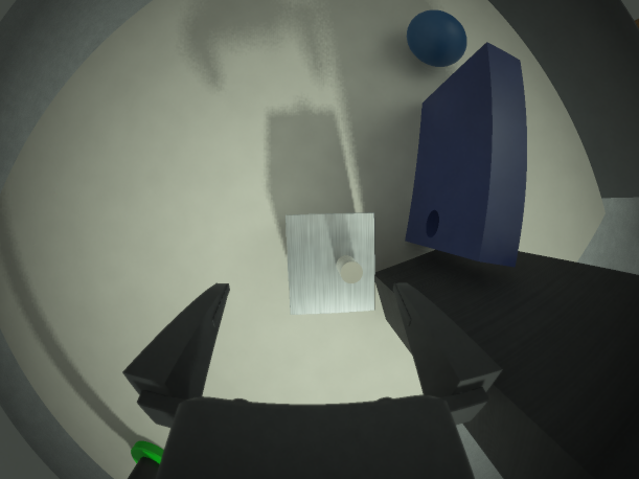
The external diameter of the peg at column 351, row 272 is 0.5 inches.
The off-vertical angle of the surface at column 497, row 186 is 90 deg.
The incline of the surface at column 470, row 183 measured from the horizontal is 90 deg.
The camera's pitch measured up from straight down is 6 deg.
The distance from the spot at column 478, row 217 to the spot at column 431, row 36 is 7.4 inches.
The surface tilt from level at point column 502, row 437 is 90 deg.
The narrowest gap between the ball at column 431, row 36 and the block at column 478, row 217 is 1.5 inches.
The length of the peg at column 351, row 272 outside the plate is 1.0 inches.
